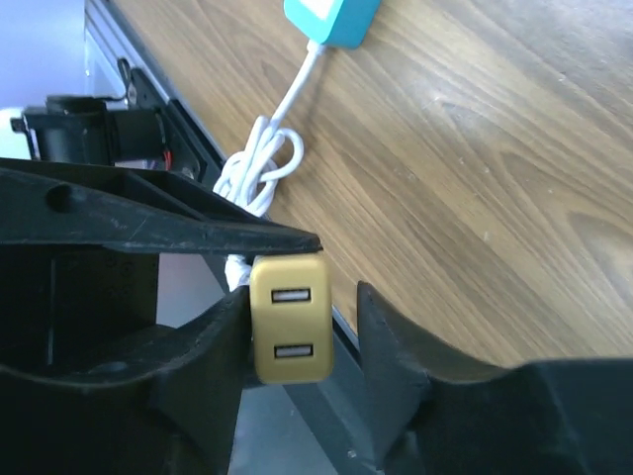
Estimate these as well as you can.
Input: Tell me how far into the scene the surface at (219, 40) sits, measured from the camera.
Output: Roughly 0.367 m from the viewpoint.
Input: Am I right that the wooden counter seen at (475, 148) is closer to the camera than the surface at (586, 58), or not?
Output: No
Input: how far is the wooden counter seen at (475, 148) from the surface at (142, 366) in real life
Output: I get 0.201 m.
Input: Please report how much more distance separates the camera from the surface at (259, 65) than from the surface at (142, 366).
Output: Just about 0.258 m.
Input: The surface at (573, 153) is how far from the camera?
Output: Close to 0.183 m.
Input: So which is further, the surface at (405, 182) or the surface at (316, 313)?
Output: The surface at (405, 182).
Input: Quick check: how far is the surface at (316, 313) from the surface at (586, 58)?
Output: Looks like 0.164 m.
